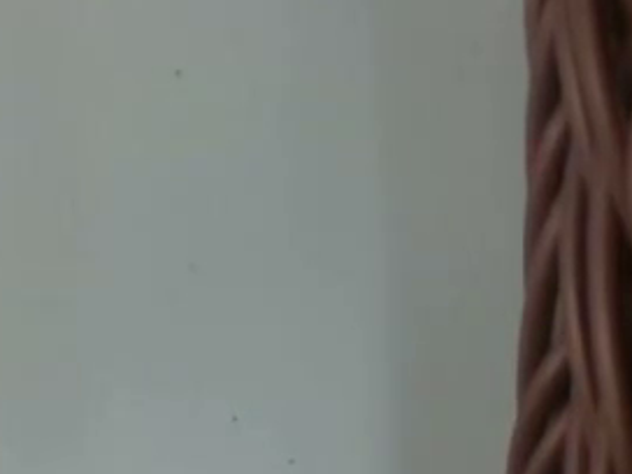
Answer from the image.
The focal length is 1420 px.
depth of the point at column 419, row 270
About 29.7 cm from the camera.
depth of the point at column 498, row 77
About 30.4 cm from the camera.
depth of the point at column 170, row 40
About 27.0 cm from the camera.
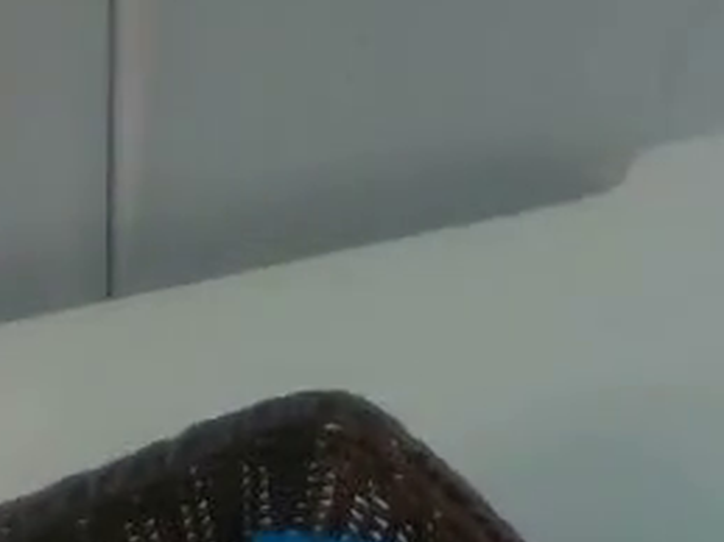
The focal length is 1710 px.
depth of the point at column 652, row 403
About 74.1 cm from the camera.
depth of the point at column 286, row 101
About 77.1 cm from the camera.
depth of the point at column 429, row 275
About 79.5 cm from the camera.
